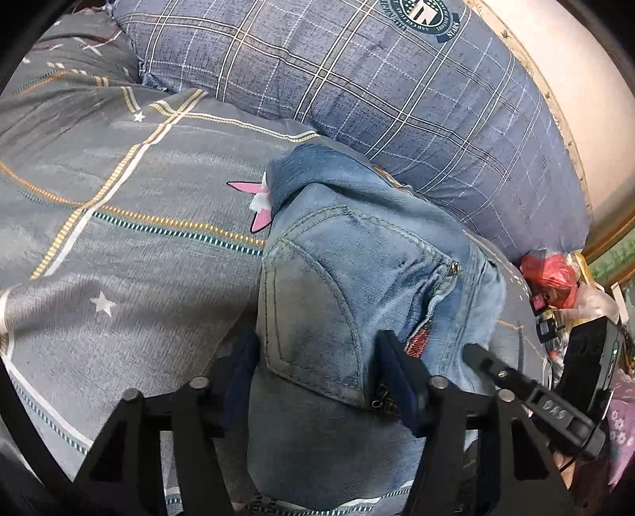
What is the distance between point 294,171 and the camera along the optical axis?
14.5 cm

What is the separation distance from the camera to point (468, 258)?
0.514 ft

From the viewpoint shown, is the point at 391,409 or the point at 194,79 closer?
the point at 391,409

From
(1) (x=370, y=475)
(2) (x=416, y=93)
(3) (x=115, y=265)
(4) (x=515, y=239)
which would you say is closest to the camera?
(1) (x=370, y=475)

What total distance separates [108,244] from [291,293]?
138 mm

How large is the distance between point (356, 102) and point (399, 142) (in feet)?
0.36

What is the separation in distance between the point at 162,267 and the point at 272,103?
321mm

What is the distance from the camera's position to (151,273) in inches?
5.25

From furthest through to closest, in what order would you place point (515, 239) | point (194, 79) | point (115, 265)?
1. point (515, 239)
2. point (194, 79)
3. point (115, 265)

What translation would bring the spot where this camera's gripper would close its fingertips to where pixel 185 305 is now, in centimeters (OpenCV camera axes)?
(-8.2, -1.4, 0.6)

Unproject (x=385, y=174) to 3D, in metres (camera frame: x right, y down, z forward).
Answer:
(0.121, -0.169, 0.391)

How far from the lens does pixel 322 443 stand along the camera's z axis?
8.6 centimetres

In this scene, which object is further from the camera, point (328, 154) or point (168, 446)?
point (328, 154)

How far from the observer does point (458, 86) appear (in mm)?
294

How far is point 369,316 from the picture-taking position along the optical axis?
0.352ft

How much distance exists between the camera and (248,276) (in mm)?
165

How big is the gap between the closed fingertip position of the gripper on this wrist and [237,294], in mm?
61

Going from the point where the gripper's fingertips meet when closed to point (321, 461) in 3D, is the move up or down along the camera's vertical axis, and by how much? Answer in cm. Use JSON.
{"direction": "down", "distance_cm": 4.8}

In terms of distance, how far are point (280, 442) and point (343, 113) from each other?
418 millimetres

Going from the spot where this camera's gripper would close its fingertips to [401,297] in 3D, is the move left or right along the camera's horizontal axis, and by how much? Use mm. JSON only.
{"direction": "right", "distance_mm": 43}

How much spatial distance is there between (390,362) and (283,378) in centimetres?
4.7

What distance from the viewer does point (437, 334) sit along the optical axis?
0.407 ft

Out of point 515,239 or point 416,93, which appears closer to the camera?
point 416,93

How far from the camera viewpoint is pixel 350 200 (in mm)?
132

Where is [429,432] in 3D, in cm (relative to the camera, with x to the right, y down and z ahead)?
(3.5, 4.9, 5.7)

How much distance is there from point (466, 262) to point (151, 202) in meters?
0.25

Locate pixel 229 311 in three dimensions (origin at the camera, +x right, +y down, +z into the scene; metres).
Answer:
(-0.056, 0.026, 0.149)
